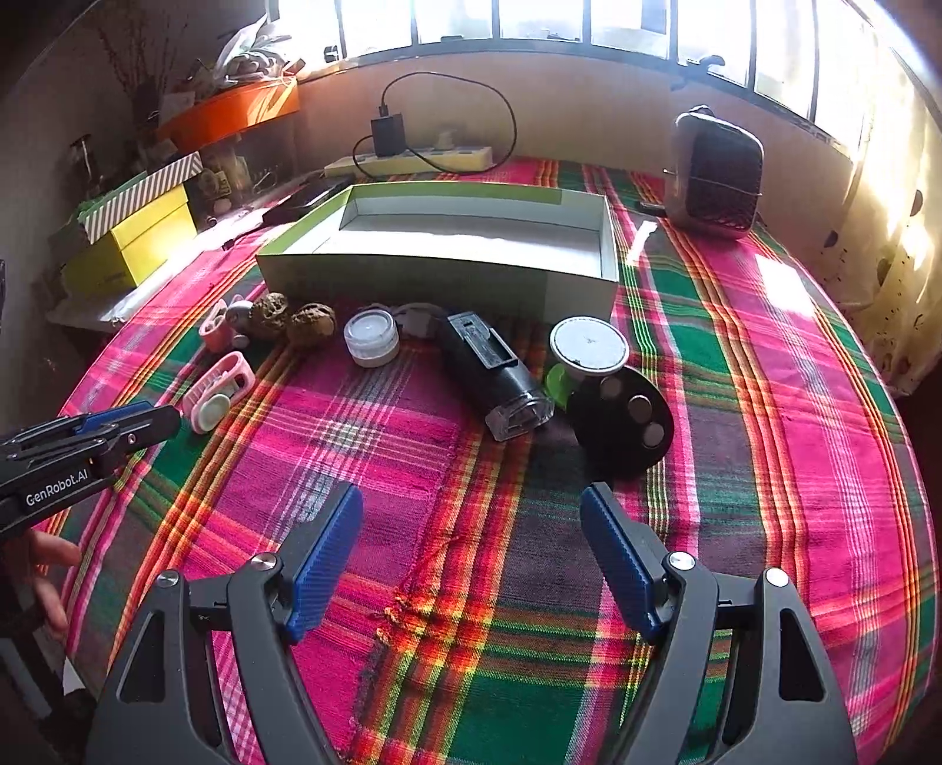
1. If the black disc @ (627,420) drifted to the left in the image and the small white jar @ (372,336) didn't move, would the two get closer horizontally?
yes
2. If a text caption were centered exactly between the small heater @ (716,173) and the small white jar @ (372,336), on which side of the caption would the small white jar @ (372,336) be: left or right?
left
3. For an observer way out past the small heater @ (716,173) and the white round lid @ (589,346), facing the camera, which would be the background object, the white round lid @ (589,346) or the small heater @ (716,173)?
the white round lid
